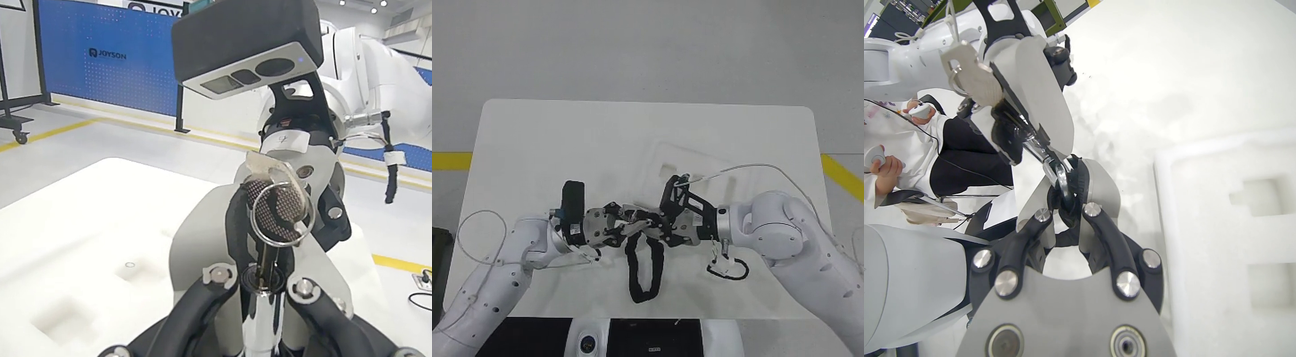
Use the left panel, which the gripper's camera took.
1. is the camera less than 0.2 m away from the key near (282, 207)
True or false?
true
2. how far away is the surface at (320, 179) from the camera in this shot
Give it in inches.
approximately 6.9 in
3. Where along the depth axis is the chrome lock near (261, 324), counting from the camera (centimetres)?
approximately 10.9 cm
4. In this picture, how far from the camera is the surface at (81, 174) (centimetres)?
approximately 62.3 cm
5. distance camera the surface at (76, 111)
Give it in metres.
approximately 3.604 m
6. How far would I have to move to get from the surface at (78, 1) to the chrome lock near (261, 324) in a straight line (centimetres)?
approximately 387.8 cm
